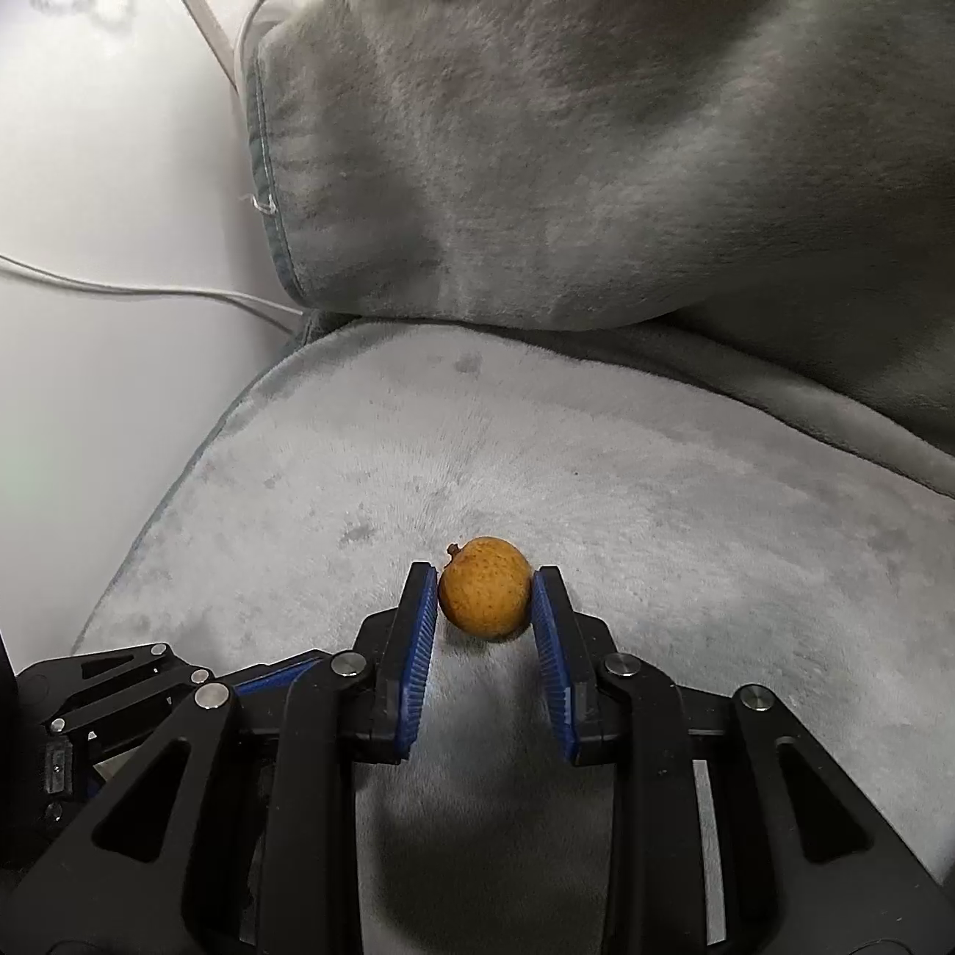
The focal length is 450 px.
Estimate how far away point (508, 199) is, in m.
0.14
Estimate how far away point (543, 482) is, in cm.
15.8
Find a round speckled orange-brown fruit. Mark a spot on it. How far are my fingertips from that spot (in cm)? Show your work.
Where the fingertips would meet: at (482, 588), depth: about 12.9 cm
Round speckled orange-brown fruit: at (485, 597), depth: about 12.2 cm
Forward = object depth - fingertip depth = 12.2 - 12.9 = -0.7 cm
Right of the fingertips: about 0.1 cm
Down from the fingertips: about 0.1 cm
Distance = sqrt(forward^2 + right^2 + down^2) = sqrt((-0.7)^2 + 0.1^2 + 0.1^2) = 0.7 cm
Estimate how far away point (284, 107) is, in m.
0.16
